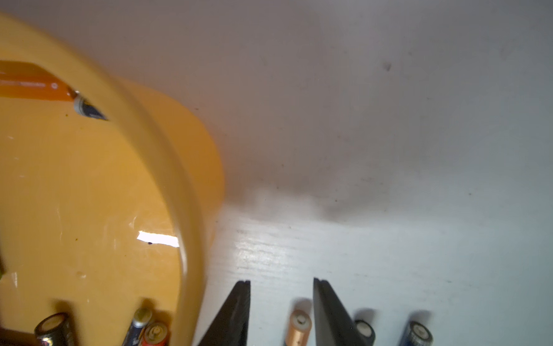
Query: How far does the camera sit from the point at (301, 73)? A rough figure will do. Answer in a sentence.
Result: I'd estimate 10 centimetres.
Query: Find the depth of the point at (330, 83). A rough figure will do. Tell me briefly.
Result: About 10 centimetres.
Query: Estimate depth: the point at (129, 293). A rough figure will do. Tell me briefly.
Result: About 13 centimetres.
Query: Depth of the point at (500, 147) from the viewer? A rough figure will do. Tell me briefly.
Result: 11 centimetres or so.
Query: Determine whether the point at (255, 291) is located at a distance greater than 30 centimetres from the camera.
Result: no
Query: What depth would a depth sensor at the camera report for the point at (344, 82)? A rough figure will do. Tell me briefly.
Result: 10 centimetres, roughly.
